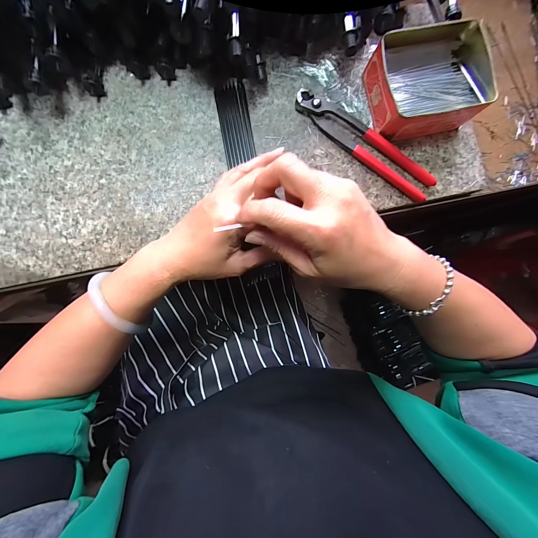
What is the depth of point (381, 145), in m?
0.288
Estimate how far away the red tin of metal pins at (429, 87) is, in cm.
28.1
